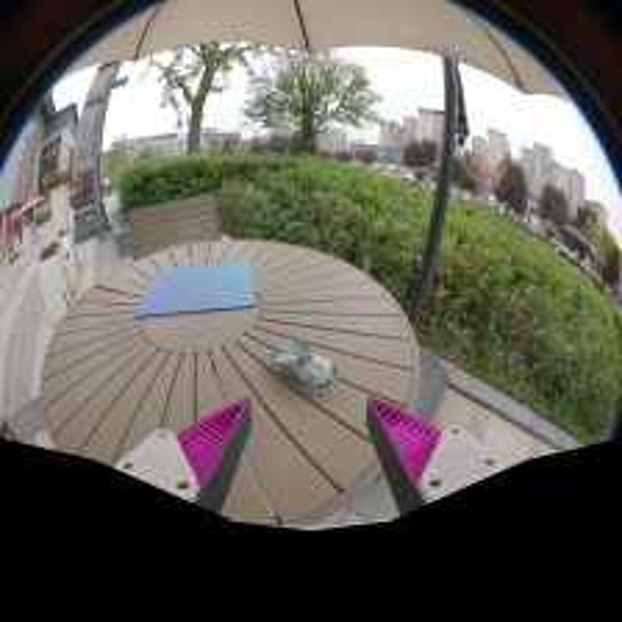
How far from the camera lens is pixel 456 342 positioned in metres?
1.39

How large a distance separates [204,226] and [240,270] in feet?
2.48

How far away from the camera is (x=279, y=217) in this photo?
2433mm

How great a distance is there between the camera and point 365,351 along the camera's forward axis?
379mm

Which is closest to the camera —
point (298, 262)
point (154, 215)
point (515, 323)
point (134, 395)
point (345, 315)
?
point (134, 395)

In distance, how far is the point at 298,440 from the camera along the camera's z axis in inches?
9.74

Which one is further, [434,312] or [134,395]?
[434,312]

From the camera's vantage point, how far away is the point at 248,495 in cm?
18.2

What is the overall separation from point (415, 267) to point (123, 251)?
3301 millimetres

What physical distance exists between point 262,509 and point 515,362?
5.657 ft

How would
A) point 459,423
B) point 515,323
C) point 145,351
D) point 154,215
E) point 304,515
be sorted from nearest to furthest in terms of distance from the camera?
point 304,515
point 145,351
point 154,215
point 459,423
point 515,323

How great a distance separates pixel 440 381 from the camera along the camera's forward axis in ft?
3.84

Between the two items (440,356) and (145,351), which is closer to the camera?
(145,351)

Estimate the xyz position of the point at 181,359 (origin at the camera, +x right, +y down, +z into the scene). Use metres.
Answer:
(-0.198, 0.076, 0.330)

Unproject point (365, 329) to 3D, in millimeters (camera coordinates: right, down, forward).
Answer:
(96, 34, 426)

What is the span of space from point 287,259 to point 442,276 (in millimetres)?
1208

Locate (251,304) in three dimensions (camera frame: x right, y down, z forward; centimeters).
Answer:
(-11.5, -1.2, 45.5)

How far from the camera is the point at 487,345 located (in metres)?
1.29

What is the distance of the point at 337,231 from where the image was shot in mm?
1982

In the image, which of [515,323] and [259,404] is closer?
[259,404]

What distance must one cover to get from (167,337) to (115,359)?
0.11 m

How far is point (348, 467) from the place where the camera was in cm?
22.0

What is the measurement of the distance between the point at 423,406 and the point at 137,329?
118.2 cm
